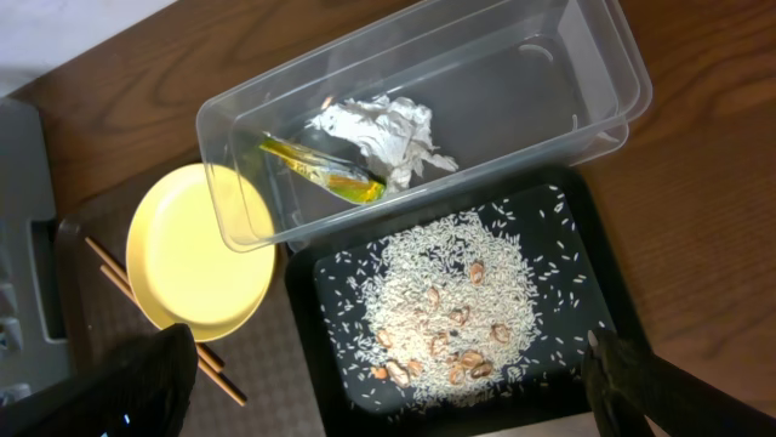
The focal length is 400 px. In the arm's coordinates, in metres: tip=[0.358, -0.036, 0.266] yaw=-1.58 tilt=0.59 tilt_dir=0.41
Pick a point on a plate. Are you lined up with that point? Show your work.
Plate: at (200, 283)
Going straight down, the gripper lands at: (464, 287)
Error right in the picture ~ -0.282 m
Error up in the picture ~ -0.003 m
Picture right, in the arm's axes = (cos(yaw), sin(yaw)) = (cos(-1.58), sin(-1.58)) = (-0.009, -1.000)
Picture up, in the arm's axes = (-sin(yaw), cos(yaw)) = (1.000, -0.009)
Move = error right * picture right + error up * picture up = -0.282 * (-0.009, -1.000) + (-0.003) * (1.000, -0.009) = (0.000, 0.282) m
Target = tip + move = (0.358, -0.036) + (0.000, 0.282) = (0.358, 0.246) m
Length of the move = sqrt(0.000**2 + 0.282**2) = 0.282 m
Lined up (within 0.02 m)? 0.282 >= 0.02, so no
